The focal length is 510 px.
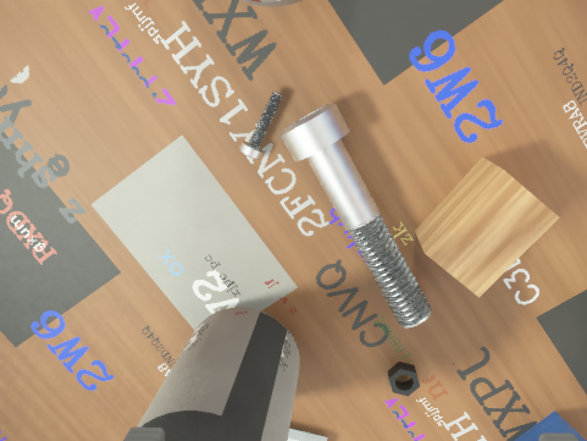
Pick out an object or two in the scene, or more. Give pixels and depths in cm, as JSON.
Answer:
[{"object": "block", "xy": [483, 226], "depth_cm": 18.5}, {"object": "nut", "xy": [406, 385], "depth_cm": 23.5}, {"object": "can", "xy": [226, 415], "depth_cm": 16.1}, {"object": "bolt", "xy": [356, 209], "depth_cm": 19.7}]

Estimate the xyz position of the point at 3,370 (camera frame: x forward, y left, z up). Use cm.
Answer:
(25.9, 14.6, -7.5)

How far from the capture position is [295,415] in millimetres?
249

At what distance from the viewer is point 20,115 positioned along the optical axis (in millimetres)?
222

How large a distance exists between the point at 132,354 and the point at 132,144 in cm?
10.3

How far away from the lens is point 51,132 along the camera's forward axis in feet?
0.730

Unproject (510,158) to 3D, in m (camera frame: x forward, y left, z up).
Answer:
(0.205, -0.090, 0.026)

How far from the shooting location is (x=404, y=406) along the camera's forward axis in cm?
24.2

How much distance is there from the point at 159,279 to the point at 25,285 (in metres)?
0.066

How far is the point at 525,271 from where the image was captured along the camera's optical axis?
8.56 inches

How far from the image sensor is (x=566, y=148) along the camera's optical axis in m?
0.202

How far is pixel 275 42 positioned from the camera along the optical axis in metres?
0.202

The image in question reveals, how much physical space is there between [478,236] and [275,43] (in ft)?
0.359

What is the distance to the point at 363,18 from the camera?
0.196m

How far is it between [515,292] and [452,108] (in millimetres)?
87
